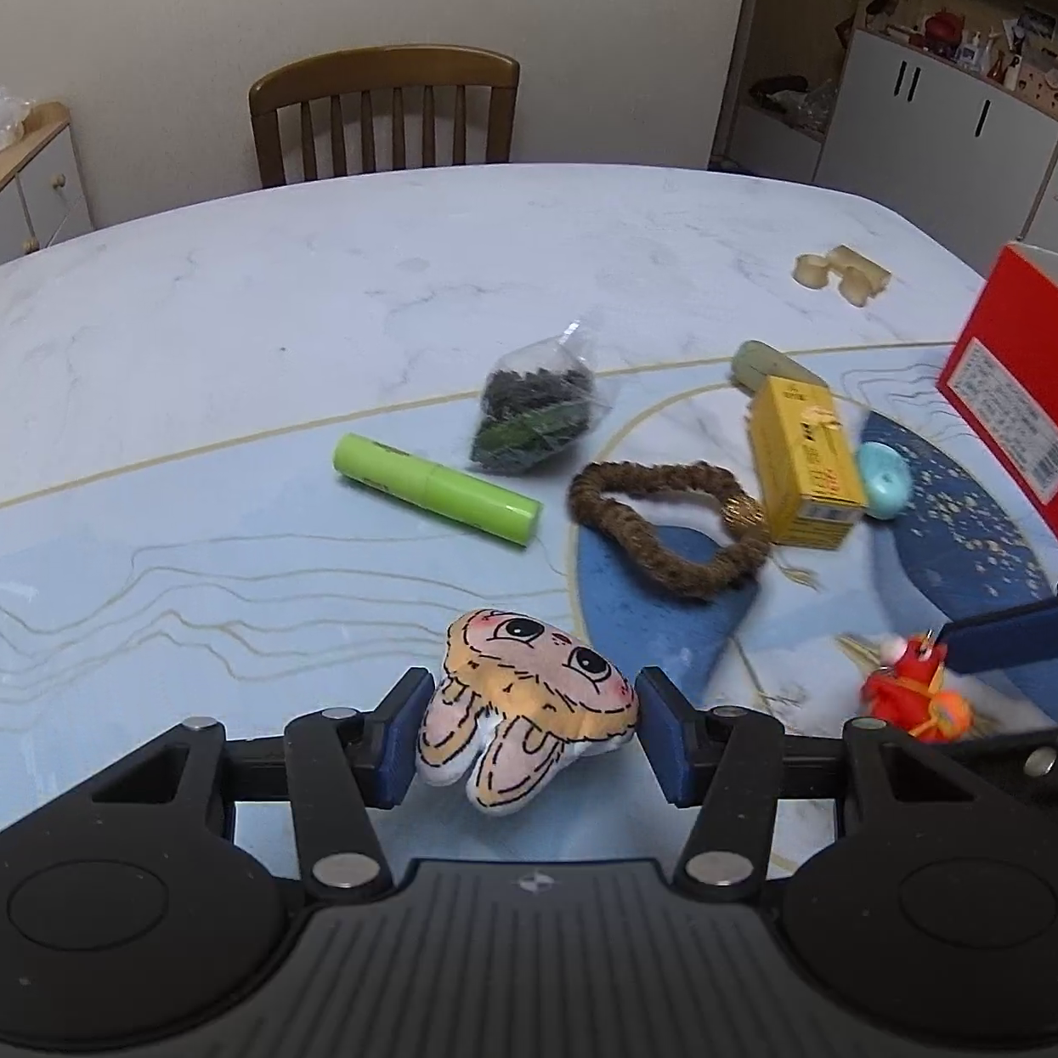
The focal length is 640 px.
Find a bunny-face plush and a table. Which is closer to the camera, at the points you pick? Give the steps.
Bunny-face plush: at (529, 713), depth ≈ 12.7 cm
Table: at (201, 322), depth ≈ 30.8 cm
Depths: 12.7 < 30.8
Closer to the camera: bunny-face plush
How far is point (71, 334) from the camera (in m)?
0.300
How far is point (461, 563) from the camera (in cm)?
22.3
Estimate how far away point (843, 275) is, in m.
0.412
